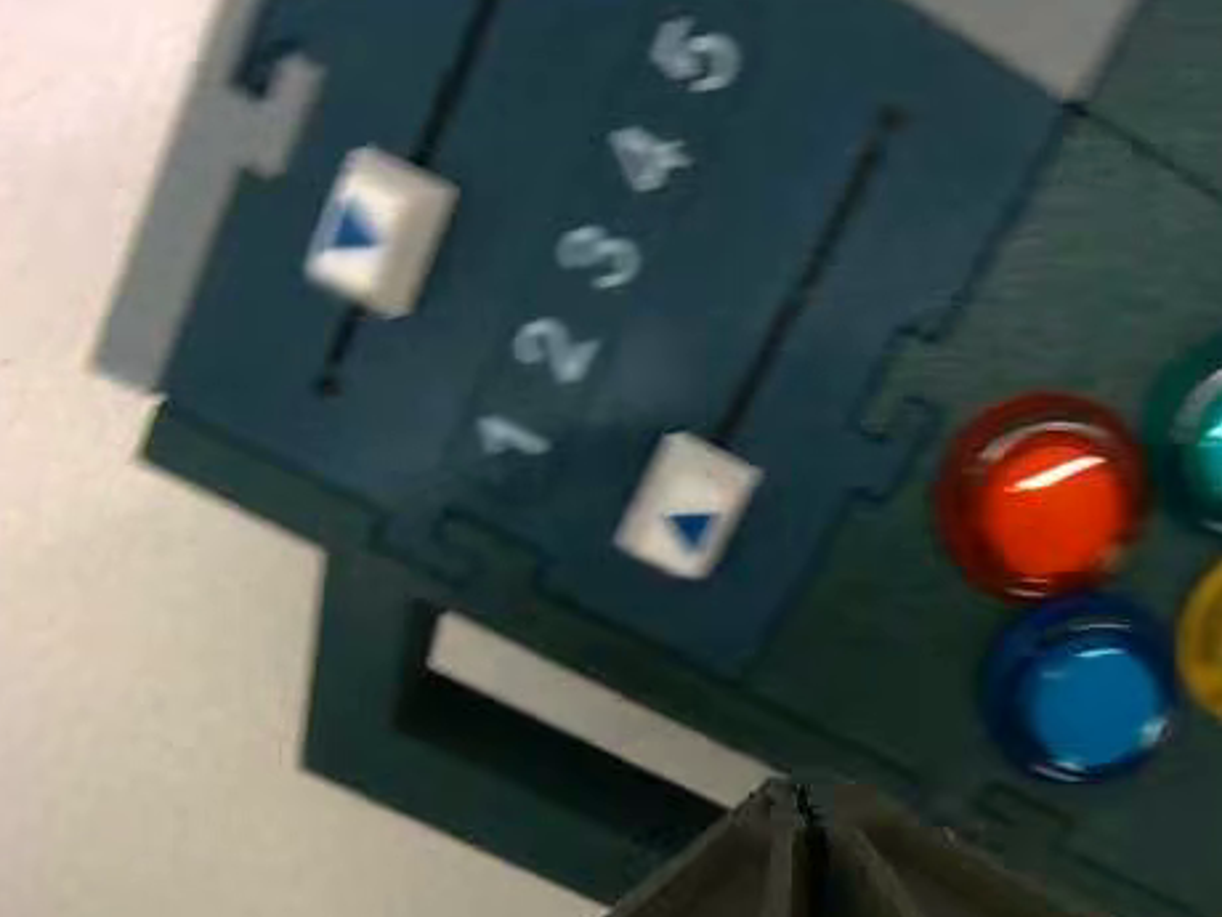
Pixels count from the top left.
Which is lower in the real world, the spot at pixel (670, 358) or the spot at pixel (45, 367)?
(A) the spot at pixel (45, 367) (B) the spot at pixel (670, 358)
A
